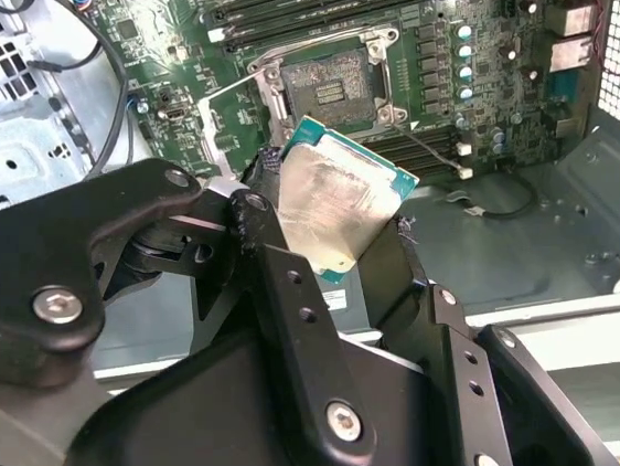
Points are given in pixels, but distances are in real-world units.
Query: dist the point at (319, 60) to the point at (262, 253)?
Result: About 24 cm apart.
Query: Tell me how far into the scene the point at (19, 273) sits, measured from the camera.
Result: Maybe 6 cm.
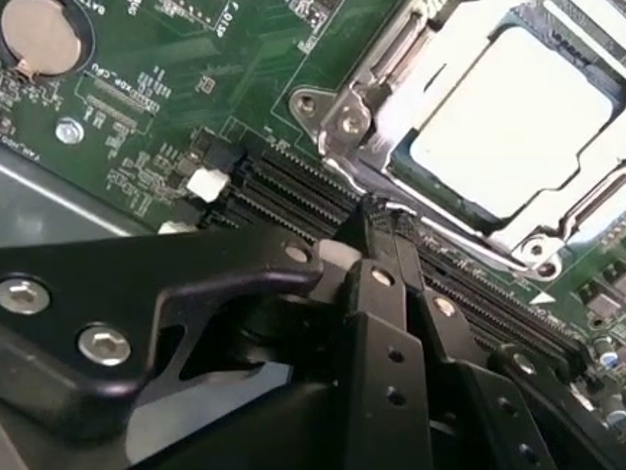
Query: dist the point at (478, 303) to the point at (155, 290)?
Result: About 13 cm apart.
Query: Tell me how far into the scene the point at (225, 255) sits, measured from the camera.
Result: Maybe 10 cm.
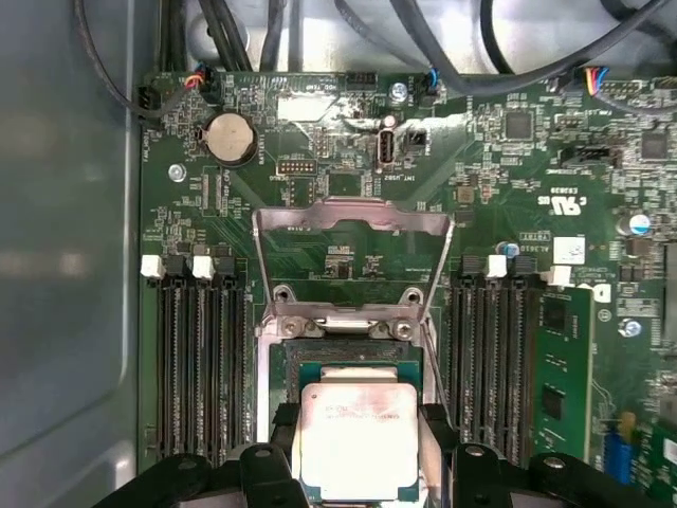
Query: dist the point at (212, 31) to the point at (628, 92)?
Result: About 18 cm apart.
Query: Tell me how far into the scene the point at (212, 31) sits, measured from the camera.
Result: Maybe 19 cm.
